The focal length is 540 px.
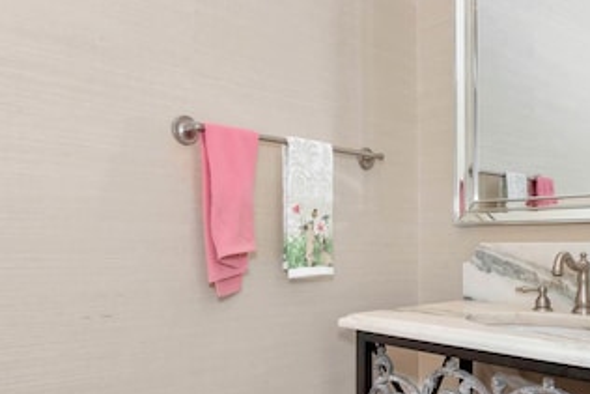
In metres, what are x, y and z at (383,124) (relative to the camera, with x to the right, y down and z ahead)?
(0.27, -0.22, 1.63)

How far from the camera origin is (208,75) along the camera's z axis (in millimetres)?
1263

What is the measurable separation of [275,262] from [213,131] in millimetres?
361

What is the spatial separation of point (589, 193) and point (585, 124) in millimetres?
182

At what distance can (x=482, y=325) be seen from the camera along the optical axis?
1054 mm

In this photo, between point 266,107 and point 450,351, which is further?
point 266,107

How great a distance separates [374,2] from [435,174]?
1.80 ft

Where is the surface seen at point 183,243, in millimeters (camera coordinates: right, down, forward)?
(-242, 107, 1202)

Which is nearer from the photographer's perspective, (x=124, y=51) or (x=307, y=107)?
(x=124, y=51)

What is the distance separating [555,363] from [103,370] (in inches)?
33.3

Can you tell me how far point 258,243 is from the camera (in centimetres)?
132

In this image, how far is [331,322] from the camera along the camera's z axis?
1.45 metres

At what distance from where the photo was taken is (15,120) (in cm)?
102

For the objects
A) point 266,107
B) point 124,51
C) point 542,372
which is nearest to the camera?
point 542,372

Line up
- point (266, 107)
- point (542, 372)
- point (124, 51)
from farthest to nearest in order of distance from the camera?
point (266, 107) → point (124, 51) → point (542, 372)

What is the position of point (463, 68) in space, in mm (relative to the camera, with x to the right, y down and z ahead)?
(510, -382, 1610)

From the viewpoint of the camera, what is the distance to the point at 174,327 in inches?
46.0

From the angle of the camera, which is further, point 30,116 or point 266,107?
point 266,107

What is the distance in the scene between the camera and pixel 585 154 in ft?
4.36

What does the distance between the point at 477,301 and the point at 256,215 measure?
26.9 inches

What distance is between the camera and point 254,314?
1301 mm

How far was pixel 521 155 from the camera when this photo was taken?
1463 mm

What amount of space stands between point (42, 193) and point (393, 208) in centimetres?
98
